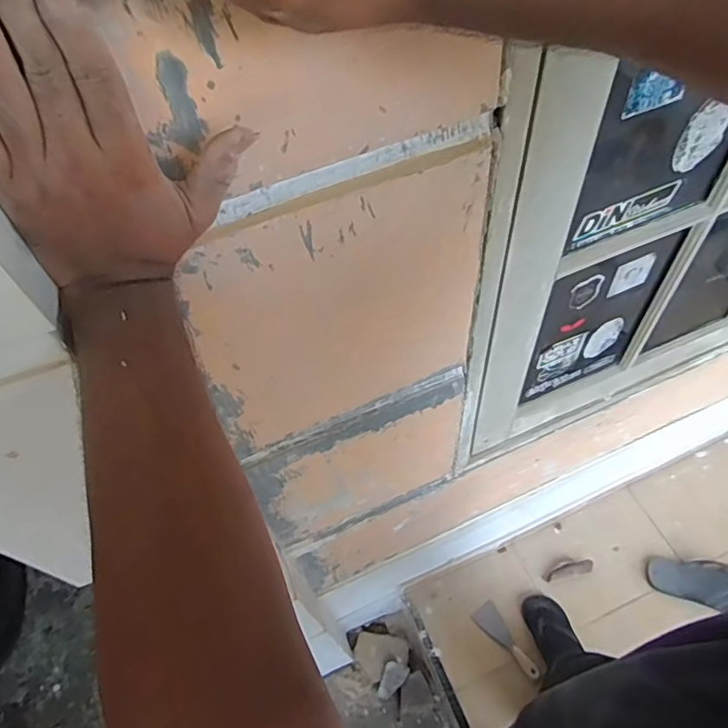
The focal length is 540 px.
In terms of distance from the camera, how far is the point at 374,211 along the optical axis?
1.365 ft

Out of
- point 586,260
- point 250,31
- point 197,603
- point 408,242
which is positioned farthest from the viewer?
point 586,260

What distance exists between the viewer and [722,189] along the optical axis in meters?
0.62

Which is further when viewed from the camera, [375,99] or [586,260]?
[586,260]

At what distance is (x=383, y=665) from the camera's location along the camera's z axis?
162.6 centimetres

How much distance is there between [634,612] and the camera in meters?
1.43

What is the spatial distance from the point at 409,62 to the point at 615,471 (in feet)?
5.22

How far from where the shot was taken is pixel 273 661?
0.767 ft

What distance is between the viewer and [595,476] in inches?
64.90

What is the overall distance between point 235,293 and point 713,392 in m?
1.27

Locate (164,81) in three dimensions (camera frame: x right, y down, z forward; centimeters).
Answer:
(-10.6, -15.0, 28.8)

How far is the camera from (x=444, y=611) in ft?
4.82

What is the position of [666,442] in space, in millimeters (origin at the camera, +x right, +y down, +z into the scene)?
(938, 244, 1682)

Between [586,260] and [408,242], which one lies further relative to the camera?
[586,260]

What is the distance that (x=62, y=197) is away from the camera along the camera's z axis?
0.27m

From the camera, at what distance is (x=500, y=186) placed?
460 mm

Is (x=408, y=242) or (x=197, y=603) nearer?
(x=197, y=603)

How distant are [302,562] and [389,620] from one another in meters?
0.85

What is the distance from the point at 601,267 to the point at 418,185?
0.36m

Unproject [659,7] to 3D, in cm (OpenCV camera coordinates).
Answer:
(12.2, -14.7, 22.3)

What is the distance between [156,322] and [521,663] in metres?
1.44

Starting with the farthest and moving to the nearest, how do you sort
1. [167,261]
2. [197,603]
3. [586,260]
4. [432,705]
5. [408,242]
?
[432,705] → [586,260] → [408,242] → [167,261] → [197,603]

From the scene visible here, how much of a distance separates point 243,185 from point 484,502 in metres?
0.94
